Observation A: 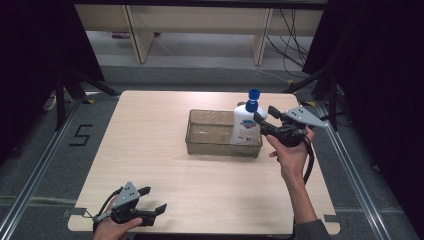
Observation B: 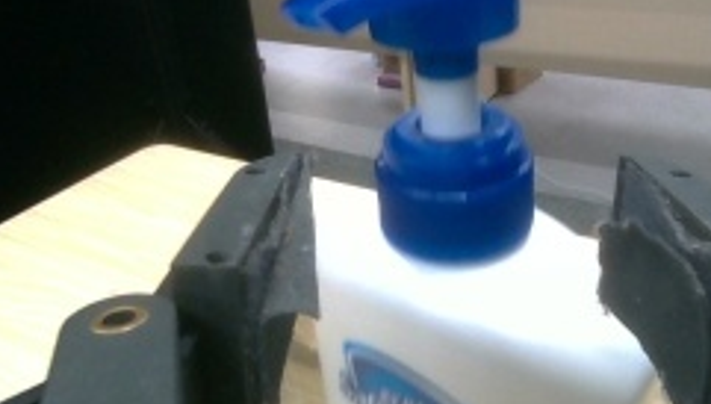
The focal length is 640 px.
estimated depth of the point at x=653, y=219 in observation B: 3.5 inches.
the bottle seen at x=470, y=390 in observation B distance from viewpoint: 5.5 inches.
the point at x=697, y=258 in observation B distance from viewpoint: 3.0 inches.
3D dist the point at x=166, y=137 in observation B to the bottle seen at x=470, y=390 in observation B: 63.0 inches.
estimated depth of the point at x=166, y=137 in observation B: 64.9 inches.
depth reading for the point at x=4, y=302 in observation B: 20.1 inches.
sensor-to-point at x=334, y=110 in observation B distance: 95.8 inches.
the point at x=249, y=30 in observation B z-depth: 57.1 inches.
